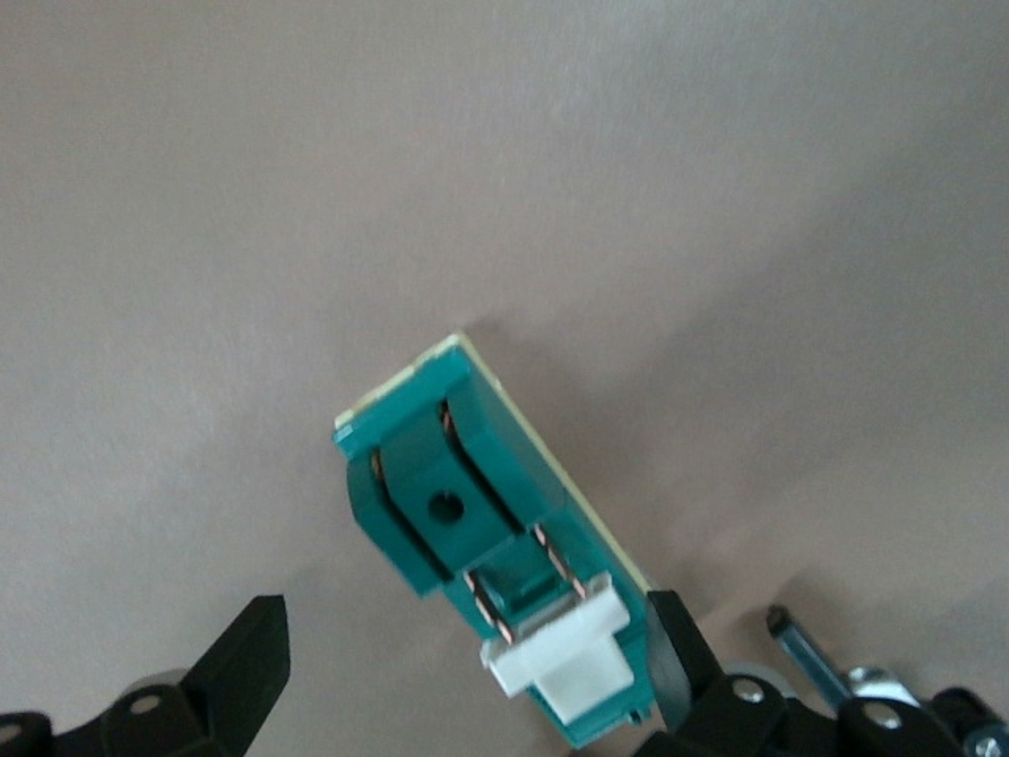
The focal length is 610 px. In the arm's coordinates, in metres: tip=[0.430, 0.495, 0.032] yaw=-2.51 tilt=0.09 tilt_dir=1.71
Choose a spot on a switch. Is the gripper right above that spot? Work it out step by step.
Switch: pixel (473, 521)
Going straight down, the gripper lands at: (468, 603)
Gap right in the image ~ 0.003 m
Gap up in the image ~ 0.029 m
Image right, in the arm's axes = (cos(yaw), sin(yaw)) = (cos(-2.51), sin(-2.51)) = (-0.807, -0.590)
Image up, in the arm's axes = (-sin(yaw), cos(yaw)) = (0.590, -0.807)
Move = gap right * image right + gap up * image up = 0.003 * (-0.807, -0.590) + 0.029 * (0.590, -0.807) = (0.015, -0.025) m
Goal = tip + move = (0.430, 0.495) + (0.015, -0.025) = (0.445, 0.470) m
Length of the move = sqrt(0.015**2 + (-0.025)**2) = 0.029 m
Lined up (within 0.02 m)? 0.029 >= 0.02, so no
